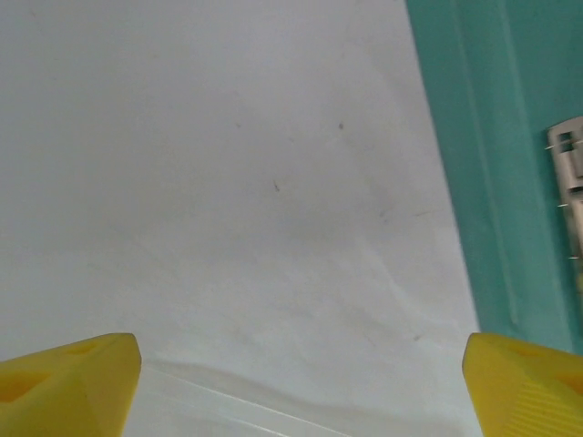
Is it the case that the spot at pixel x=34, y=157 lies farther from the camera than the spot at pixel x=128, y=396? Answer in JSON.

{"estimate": true}

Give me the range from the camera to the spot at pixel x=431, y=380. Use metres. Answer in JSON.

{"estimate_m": 0.161}

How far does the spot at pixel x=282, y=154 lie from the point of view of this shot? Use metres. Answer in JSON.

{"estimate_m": 0.153}

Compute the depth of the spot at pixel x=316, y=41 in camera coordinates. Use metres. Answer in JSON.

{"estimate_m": 0.150}

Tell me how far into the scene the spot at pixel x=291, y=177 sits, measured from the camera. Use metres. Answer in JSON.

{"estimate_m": 0.154}

